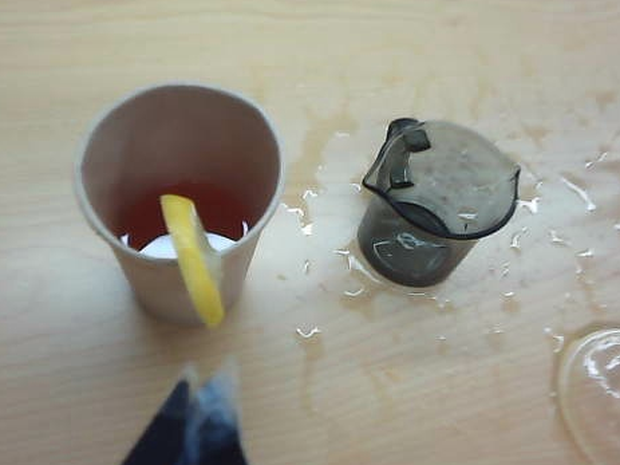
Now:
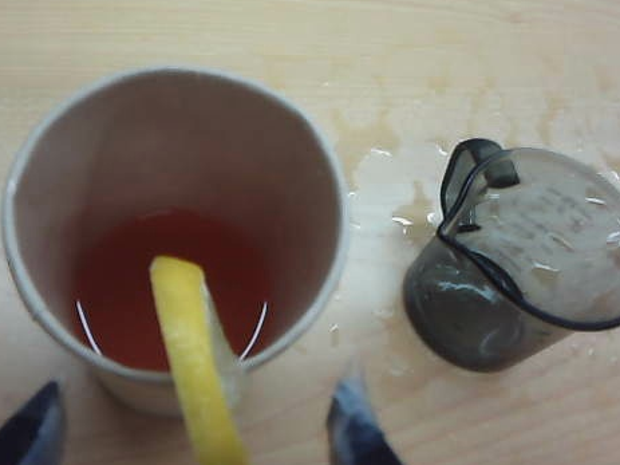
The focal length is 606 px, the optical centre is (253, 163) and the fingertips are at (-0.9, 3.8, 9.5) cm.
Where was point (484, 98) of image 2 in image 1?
[426, 87]
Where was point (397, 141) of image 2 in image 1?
[355, 125]
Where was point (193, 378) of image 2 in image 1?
[184, 249]
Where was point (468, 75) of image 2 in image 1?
[414, 70]
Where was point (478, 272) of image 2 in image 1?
[392, 209]
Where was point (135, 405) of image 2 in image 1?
[165, 315]
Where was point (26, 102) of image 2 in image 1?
[74, 115]
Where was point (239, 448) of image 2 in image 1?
[213, 287]
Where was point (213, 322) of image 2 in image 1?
[198, 226]
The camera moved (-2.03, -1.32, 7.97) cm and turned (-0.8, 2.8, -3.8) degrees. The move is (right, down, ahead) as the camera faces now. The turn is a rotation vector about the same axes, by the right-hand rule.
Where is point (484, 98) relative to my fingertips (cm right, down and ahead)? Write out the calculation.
Same point in image 1: (426, 87)
Lens distortion: small
With the camera's turn undone = (426, 87) rotated by (0.8, -2.8, 3.8) degrees = (400, 90)
Disparity in x = 400 - 484 = -84 px
Pixels from centre = 400 - 253 = 147 px
Depth = (focal length × move right - pixels from centre × move ahead) / disparity = (606 × (-2.03) - 147 × 7.97) / (-84) = (-1230.18 - 1171.59) / (-84) = -2401.77 / (-84) = 28.6 cm
Right of the camera = (x - centre x) × depth / focal length = (484 - 253) × 28.6 / 606 = 10.9 cm
Down from the camera = (y - centre y) × depth / focal length = (98 - 163) × 28.6 / 606 = -3.1 cm
From the fingertips = (right, down, depth) - fingertips = (10.9, -3.1, 28.6) - (-0.9, 3.8, 9.5) = (11.8, -6.9, 19.1) cm
Between the fingers? no
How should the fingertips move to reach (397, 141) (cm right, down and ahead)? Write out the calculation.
Same point in image 1: (355, 125)
Lens distortion: small
With the camera's turn undone = (355, 125) rotated by (0.8, -2.8, 3.8) degrees = (327, 123)
Disparity in x = 327 - 397 = -70 px
Pixels from centre = 327 - 253 = 74 px
Depth = (focal length × move right - pixels from centre × move ahead) / disparity = (606 × (-2.03) - 74 × 7.97) / (-70) = (-1230.18 - 589.78) / (-70) = -1819.96 / (-70) = 26.0 cm
Right of the camera = (x - centre x) × depth / focal length = (397 - 253) × 26.0 / 606 = 6.2 cm
Down from the camera = (y - centre y) × depth / focal length = (141 - 163) × 26.0 / 606 = -0.9 cm
From the fingertips = (right, down, depth) - fingertips = (6.2, -0.9, 26.0) - (-0.9, 3.8, 9.5) = (7.1, -4.7, 16.5) cm
Between the fingers? no
